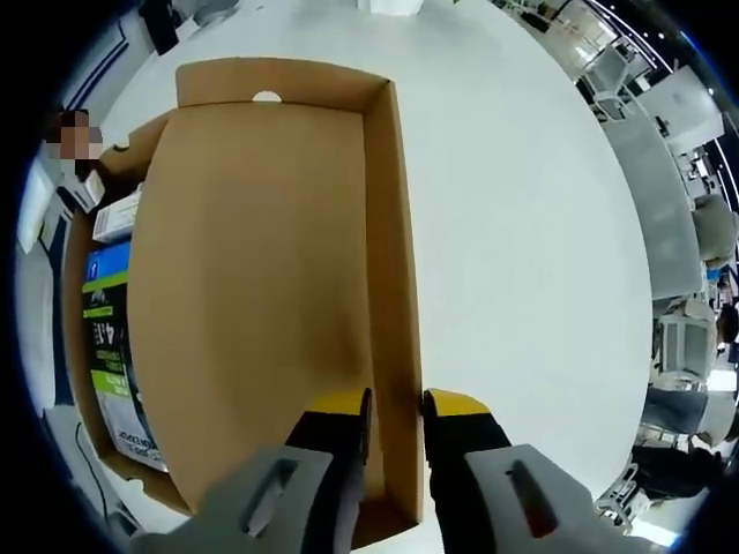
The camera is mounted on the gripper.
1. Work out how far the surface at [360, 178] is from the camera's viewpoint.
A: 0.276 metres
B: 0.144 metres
B
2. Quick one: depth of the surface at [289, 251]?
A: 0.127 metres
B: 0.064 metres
A
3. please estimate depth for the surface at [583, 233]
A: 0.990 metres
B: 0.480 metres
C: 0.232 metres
C
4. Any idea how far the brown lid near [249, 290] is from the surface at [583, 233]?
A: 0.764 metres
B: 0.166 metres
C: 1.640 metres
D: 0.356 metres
D
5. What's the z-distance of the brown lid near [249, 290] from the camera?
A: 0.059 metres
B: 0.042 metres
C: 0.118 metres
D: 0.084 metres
C
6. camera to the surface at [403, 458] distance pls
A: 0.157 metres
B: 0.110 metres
B
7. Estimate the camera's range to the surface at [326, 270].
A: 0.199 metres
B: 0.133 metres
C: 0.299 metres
B
